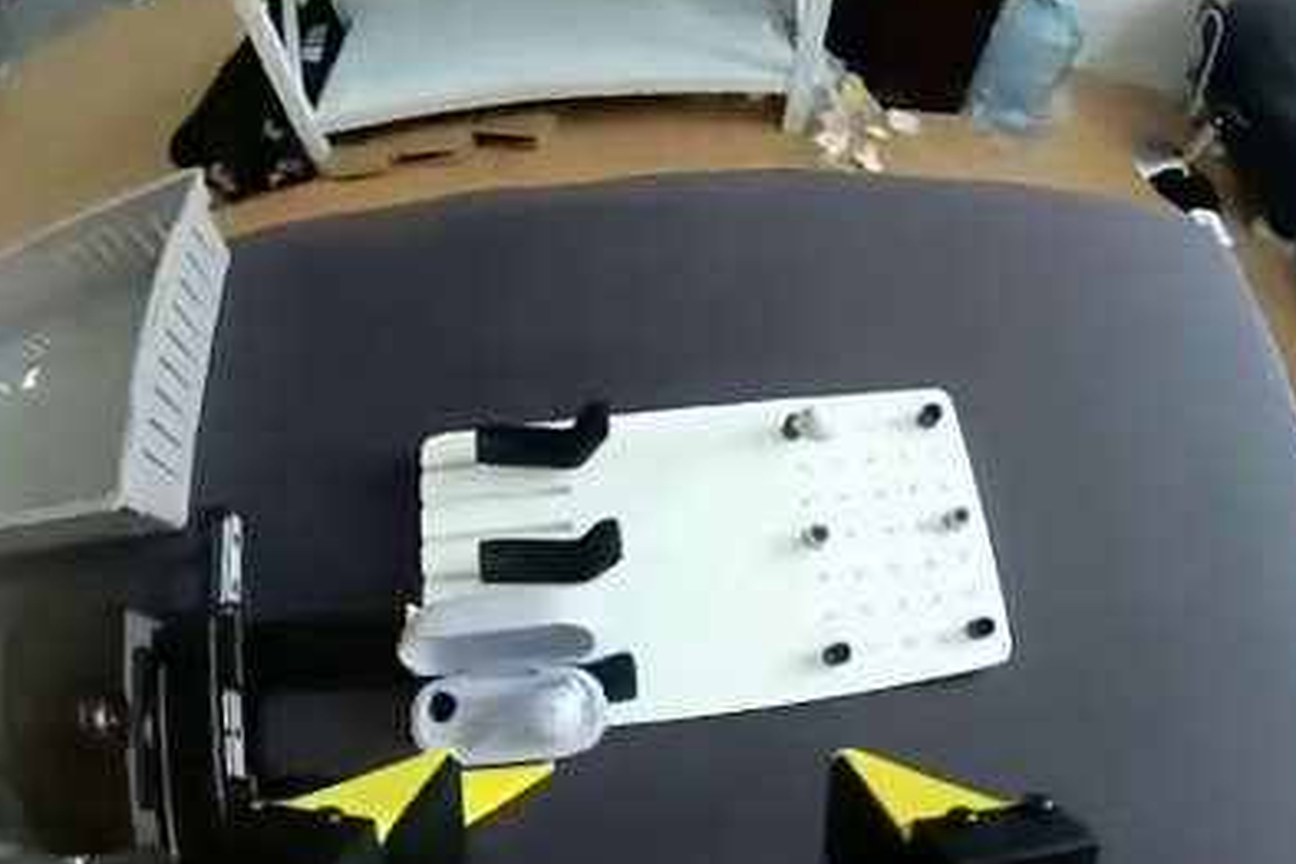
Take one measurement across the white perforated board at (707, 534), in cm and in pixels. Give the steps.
True span: about 15.4 cm
Edge pixels: (695, 411), (726, 709)
Span in the image = sqrt((726 - 695)^2 + (709 - 411)^2) = 300 px
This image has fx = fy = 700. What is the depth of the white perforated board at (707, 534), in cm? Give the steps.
Depth = focal length * true span / span in the image = 700 * 15.4 / 300 = 35.9 cm
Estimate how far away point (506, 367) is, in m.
0.38
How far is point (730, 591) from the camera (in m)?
0.34
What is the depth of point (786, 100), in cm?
137.0
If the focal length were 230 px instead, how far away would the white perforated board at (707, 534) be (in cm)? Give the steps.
Depth = focal length * true span / span in the image = 230 * 15.4 / 300 = 11.8 cm
